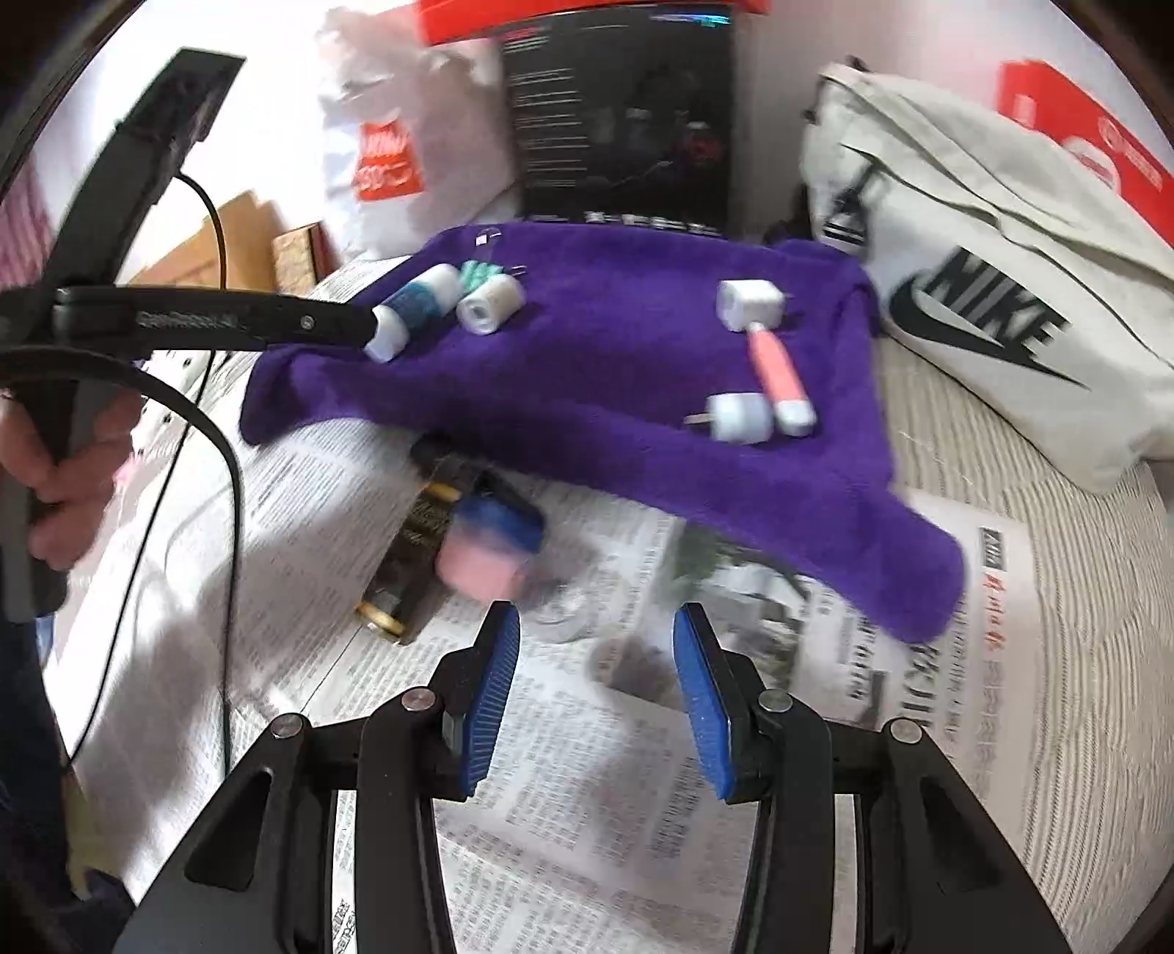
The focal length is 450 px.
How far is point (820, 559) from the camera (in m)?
0.15
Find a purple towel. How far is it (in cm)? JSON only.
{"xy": [792, 498], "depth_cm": 14.4}
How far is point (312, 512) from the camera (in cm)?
19.8
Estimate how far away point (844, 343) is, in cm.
20.9
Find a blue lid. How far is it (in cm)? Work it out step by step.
Location: (486, 511)
Opposite edges: (459, 500), (542, 538)
Apparent size = sqrt((542 - 459)^2 + (538 - 500)^2) = 91 px
True size: about 3.3 cm
Distance from the camera = focal length * true size / apparent size = 450 * 3.3 / 91 = 16.3 cm
